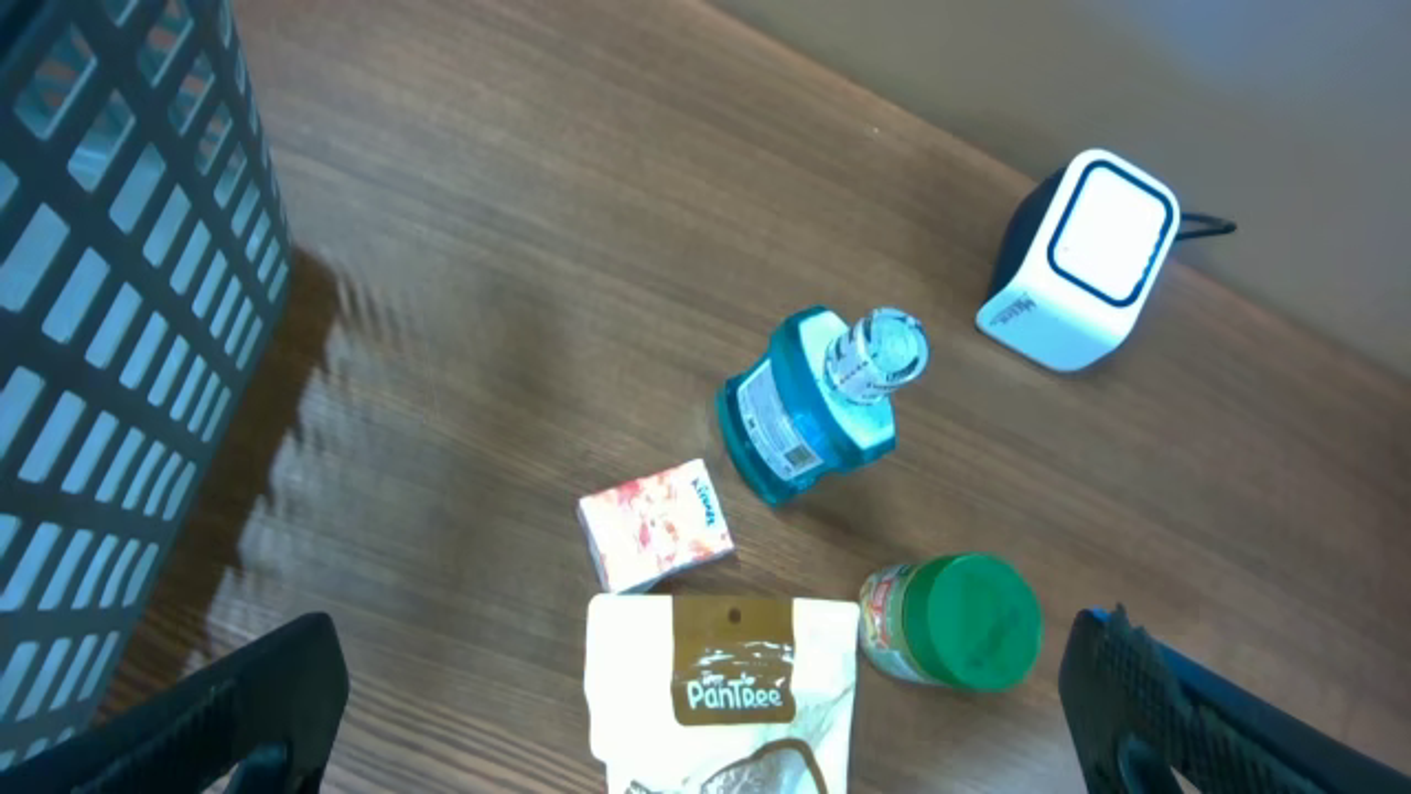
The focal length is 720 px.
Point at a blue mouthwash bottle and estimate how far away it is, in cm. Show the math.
Pixel: (805, 404)
Endpoints: (792, 316), (859, 465)
Size in the image = sqrt((859 - 792)^2 + (465 - 316)^2) = 163 px
Physical size: about 7.3 cm
Distance = focal length * physical size / size in the image = 720 * 7.3 / 163 = 32.2 cm
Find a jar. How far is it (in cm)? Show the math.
Pixel: (953, 618)
Endpoints: (863, 623), (1041, 623)
Size in the image = 1041 - 863 = 178 px
Physical size: about 9.3 cm
Distance = focal length * physical size / size in the image = 720 * 9.3 / 178 = 37.6 cm
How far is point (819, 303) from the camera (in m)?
0.483
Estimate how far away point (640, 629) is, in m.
0.365
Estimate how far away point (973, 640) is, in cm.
34.9
